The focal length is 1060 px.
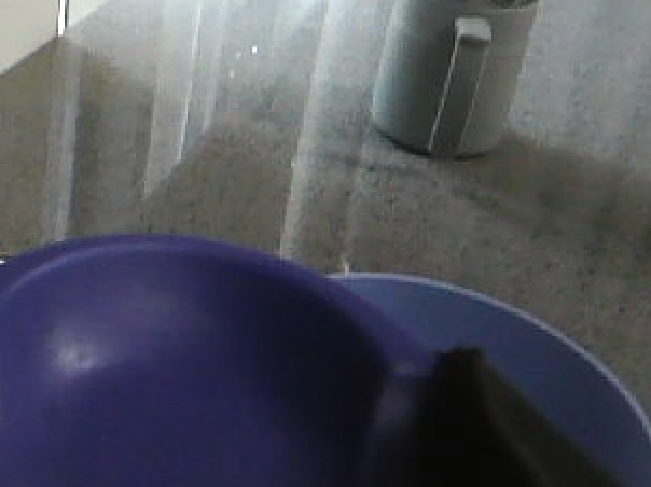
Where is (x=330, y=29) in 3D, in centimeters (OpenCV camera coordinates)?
(0.5, -17.2, 84.7)

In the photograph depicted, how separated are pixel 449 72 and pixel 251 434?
1.787 feet

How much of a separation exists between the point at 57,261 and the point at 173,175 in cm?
48.9

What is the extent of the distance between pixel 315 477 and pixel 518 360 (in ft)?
1.10

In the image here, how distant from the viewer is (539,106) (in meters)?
0.78

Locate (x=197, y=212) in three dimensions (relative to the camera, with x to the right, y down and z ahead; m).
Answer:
(-0.069, -0.016, 0.576)

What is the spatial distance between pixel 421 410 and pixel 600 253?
52.2 cm

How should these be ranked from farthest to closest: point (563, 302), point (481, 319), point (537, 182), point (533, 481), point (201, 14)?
point (201, 14) → point (537, 182) → point (563, 302) → point (481, 319) → point (533, 481)

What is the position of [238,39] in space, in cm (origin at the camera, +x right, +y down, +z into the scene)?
(-6.5, -15.4, 79.4)

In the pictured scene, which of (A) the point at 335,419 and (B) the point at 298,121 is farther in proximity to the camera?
(B) the point at 298,121

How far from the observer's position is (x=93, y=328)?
0.12 m

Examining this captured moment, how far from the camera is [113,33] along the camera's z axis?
757mm

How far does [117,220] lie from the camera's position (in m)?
0.55

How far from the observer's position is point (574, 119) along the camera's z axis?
2.547 ft

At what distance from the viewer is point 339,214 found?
603mm

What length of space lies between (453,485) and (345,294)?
0.083ft

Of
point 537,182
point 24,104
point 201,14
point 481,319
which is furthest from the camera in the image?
point 201,14

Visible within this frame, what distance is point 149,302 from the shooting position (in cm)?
12.5

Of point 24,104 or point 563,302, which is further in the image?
point 24,104

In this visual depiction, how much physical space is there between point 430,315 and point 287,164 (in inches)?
8.71

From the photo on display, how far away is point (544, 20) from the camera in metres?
0.95

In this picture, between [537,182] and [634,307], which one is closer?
[634,307]

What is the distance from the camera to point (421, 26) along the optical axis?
2.111 feet
